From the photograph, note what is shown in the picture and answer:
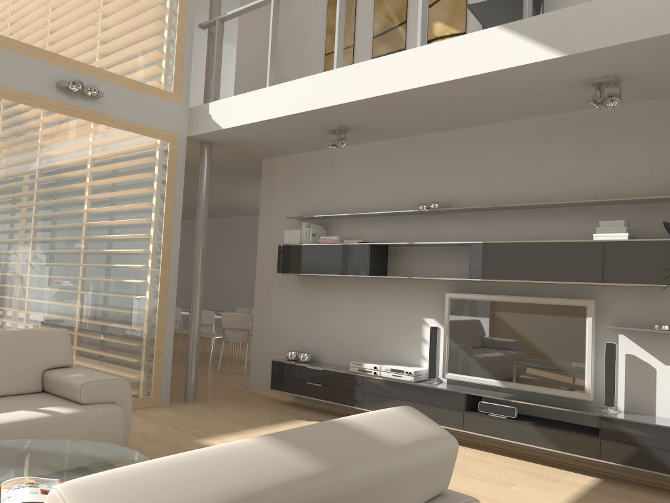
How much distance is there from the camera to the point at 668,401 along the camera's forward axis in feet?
13.0

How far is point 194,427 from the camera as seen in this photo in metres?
4.91

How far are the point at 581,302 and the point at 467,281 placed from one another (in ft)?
3.25

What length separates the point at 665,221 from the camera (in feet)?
12.7

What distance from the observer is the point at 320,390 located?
5568mm

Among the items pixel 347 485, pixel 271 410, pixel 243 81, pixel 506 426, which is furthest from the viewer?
pixel 243 81

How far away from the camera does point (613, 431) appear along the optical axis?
12.8 feet

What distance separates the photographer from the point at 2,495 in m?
2.20

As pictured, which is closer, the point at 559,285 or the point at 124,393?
the point at 124,393

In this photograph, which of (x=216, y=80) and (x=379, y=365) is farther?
(x=216, y=80)

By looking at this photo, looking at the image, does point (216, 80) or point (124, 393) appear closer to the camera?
point (124, 393)

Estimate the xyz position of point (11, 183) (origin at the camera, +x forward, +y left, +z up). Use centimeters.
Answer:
(465, 259, 54)

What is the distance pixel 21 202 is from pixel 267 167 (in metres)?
2.75

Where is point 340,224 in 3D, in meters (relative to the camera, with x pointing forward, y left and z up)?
(5.97, -0.06, 0.27)

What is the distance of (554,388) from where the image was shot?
14.4 ft

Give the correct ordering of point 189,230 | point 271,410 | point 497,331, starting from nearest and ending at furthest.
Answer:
1. point 497,331
2. point 271,410
3. point 189,230

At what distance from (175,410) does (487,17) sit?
4.43 meters

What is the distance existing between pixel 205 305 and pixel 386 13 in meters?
9.06

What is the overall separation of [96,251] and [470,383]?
3.48 metres

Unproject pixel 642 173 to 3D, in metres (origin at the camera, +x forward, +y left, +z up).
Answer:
(4.19, -2.22, 0.56)

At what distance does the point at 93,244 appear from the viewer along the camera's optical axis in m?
5.18

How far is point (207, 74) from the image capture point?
6.12 m

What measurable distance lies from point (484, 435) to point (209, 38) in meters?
4.74
